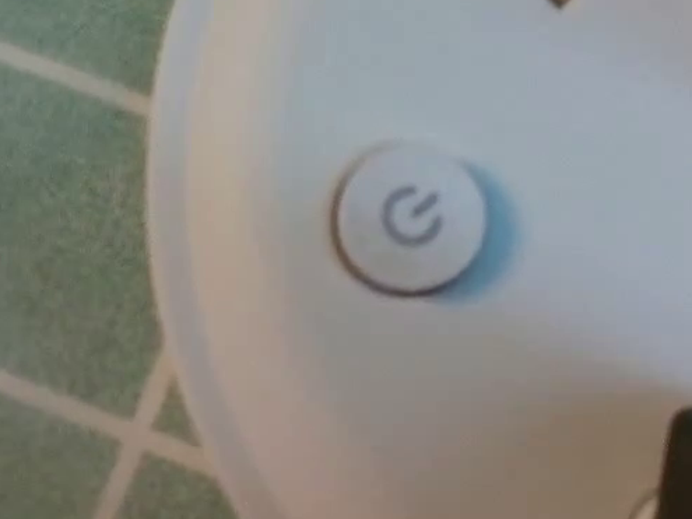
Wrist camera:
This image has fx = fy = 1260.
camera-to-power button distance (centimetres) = 12.5
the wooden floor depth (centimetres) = wooden floor not visible
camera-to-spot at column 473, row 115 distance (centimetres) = 12.7
